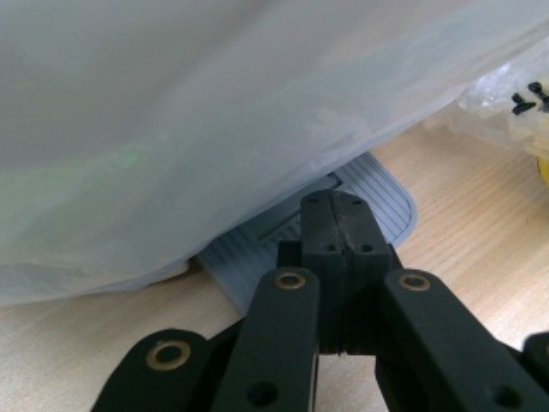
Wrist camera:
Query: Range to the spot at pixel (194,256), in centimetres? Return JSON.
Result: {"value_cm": 10.7}
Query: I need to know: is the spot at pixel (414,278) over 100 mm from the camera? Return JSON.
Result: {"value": false}
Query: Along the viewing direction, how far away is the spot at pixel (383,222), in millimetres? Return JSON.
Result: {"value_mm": 120}
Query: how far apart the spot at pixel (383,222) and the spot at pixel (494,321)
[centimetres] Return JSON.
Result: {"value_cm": 4.8}
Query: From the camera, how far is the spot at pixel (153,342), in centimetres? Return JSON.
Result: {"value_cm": 6.2}
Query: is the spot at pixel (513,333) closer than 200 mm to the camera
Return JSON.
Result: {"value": true}
